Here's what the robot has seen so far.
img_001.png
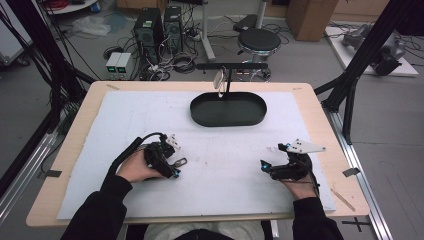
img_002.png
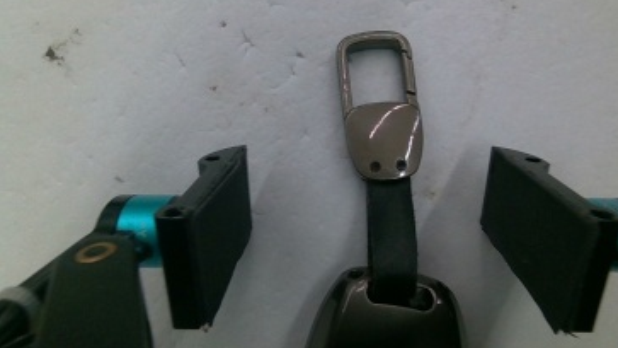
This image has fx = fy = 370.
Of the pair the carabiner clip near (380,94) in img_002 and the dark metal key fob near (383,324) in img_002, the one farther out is the carabiner clip.
